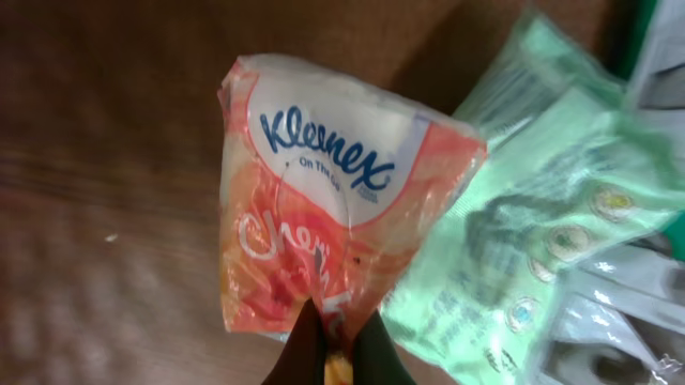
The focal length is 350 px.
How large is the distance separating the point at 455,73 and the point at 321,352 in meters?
0.114

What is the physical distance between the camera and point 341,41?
14.1 centimetres

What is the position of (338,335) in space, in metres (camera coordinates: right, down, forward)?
(-0.001, 0.032, 0.078)

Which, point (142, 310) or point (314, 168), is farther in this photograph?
point (142, 310)

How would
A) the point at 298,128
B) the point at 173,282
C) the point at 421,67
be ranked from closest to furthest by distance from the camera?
the point at 298,128 < the point at 421,67 < the point at 173,282

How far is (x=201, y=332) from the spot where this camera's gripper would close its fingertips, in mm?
99

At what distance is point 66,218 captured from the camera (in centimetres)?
16.4

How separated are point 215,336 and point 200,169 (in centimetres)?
7.8

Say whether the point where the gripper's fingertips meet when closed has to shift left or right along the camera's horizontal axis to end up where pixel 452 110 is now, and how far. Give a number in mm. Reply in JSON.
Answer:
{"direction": "right", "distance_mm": 44}

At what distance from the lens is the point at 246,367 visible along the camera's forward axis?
0.161m

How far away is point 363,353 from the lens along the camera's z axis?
6.8 cm

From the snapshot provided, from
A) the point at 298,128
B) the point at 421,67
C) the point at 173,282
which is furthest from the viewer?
the point at 173,282

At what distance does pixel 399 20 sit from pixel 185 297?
153mm

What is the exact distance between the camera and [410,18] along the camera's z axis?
137 millimetres

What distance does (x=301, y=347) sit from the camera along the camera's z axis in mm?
68

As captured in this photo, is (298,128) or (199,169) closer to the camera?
(298,128)

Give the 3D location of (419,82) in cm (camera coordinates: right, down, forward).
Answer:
(3.0, -4.4, 13.9)

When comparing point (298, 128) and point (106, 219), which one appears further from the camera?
point (106, 219)

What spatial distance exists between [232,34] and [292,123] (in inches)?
3.56

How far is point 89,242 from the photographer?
16.4cm

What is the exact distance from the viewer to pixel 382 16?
0.453 feet

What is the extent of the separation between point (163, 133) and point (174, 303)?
79 millimetres

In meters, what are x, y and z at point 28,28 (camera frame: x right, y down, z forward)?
(-0.144, -0.075, 0.157)

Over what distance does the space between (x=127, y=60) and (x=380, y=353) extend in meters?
0.162

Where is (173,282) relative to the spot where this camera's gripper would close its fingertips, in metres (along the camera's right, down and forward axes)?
(-0.078, 0.008, 0.066)

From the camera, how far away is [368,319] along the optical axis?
0.256 ft

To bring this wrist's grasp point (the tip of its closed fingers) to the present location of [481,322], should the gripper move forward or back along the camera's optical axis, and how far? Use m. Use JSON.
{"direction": "forward", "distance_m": 0.038}
